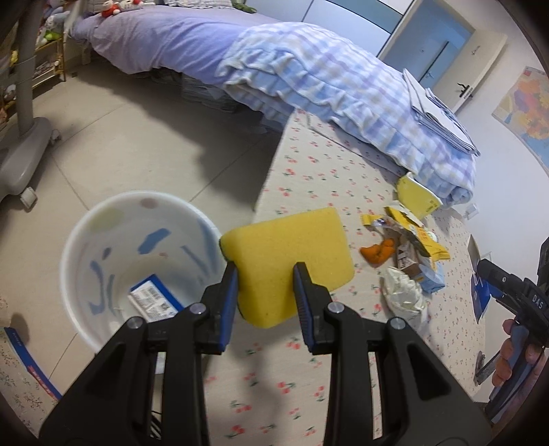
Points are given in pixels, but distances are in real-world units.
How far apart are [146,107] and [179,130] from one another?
0.760 ft

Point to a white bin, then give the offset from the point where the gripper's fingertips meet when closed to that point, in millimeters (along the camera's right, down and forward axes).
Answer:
(103, 222), offset (-181, -28, 54)

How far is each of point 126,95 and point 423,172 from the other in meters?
1.154

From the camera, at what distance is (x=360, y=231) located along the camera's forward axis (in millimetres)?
285

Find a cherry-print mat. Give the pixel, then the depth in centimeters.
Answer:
[326, 178], 31.7 centimeters

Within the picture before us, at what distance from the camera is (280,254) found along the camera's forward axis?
0.403 feet

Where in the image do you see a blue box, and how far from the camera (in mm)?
(155,302), 273 mm

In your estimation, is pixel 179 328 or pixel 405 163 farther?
pixel 405 163

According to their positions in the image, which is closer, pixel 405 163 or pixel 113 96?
pixel 405 163

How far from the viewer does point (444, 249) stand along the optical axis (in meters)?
0.230

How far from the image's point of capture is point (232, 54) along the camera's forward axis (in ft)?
1.317

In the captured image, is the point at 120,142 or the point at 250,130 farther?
the point at 250,130

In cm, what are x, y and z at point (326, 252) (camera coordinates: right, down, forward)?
(4.1, 2.4, 13.6)

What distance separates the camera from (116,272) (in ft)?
0.862

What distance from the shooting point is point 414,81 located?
1.349 feet

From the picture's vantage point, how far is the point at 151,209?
22.0 centimetres

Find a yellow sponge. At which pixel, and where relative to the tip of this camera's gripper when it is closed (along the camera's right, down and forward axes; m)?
(291, 260), offset (0.015, -0.008, -0.006)

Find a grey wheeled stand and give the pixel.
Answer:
[20,144]

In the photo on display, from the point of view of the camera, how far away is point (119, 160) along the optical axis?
54.3 cm

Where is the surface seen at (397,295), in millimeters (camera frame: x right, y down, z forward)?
(165, 100, 215)

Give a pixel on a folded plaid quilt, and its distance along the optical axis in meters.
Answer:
[343, 85], 0.362 meters

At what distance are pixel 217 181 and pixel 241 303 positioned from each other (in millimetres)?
559

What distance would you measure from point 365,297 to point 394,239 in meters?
0.135
